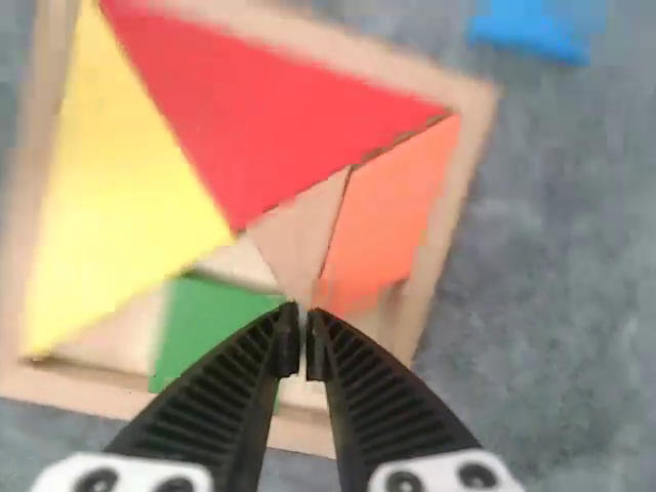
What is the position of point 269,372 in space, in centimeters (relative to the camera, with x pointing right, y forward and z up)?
(-1.3, 10.9, -3.1)

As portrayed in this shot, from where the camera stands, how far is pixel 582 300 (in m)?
0.168

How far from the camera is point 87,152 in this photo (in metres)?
0.135

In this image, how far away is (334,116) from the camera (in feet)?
0.455

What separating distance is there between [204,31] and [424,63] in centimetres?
6.5

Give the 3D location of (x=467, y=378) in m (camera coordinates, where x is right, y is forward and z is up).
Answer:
(0.052, 0.168, -0.049)

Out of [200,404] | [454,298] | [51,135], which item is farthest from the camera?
[454,298]

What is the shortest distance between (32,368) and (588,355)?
0.619ft

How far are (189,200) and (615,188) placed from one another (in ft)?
0.471

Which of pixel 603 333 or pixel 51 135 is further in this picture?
pixel 603 333

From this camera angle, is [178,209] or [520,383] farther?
[520,383]

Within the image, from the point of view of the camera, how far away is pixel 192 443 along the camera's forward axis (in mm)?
82

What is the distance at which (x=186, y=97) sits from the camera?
134mm

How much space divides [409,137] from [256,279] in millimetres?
65

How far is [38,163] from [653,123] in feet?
0.651

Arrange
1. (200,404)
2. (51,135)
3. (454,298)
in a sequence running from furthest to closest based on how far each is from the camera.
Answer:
(454,298), (51,135), (200,404)

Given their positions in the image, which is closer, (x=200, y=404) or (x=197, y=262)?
(x=200, y=404)

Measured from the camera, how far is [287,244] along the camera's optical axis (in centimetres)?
14.3

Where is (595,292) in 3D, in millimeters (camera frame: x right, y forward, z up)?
(97, 168, -18)

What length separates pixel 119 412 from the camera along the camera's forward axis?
0.148 meters

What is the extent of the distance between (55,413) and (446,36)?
0.174 meters

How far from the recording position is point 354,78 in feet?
0.453

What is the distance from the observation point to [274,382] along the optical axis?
114 millimetres
